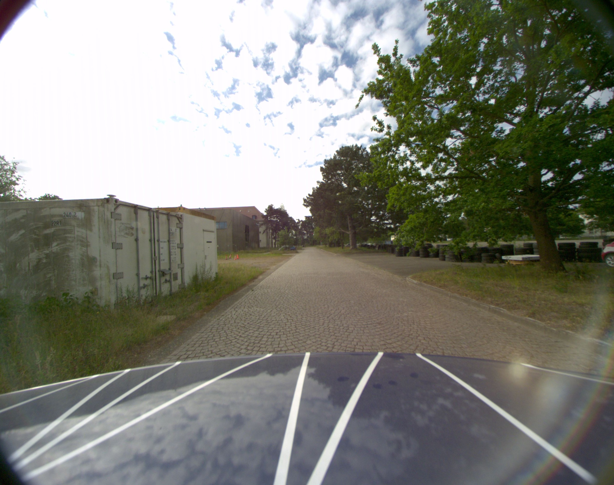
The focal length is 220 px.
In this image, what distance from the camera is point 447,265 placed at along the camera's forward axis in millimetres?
13679

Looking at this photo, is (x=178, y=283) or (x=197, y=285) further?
(x=197, y=285)

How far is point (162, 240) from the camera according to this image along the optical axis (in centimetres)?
605

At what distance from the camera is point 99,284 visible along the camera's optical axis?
14.5 ft

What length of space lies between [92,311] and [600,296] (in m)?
10.9

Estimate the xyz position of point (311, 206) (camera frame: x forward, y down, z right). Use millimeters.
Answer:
(34160, -6116, 489)

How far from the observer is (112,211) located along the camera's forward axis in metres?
4.52

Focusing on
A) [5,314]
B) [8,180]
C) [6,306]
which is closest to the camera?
[5,314]

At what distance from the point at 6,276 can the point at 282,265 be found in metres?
13.1

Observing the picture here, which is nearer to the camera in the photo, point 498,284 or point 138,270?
point 138,270

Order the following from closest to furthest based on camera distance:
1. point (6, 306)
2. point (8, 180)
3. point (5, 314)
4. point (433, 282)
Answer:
point (5, 314) < point (6, 306) < point (433, 282) < point (8, 180)

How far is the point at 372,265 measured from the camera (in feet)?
50.9

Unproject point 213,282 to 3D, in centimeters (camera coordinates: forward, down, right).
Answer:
(755, 133, -331)

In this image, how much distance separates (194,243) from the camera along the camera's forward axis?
7.59 metres

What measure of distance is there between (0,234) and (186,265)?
11.9ft

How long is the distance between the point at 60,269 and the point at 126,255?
1.10 m

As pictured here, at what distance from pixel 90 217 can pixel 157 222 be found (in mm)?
1508

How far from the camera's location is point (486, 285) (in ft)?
21.7

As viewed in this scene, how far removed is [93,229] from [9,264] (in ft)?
6.34

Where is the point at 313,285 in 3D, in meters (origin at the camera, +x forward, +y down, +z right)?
(8.83, 1.64, 0.23)

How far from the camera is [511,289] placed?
6.03 m

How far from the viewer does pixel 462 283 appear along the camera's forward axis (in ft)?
23.7

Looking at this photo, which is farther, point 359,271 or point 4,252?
point 359,271
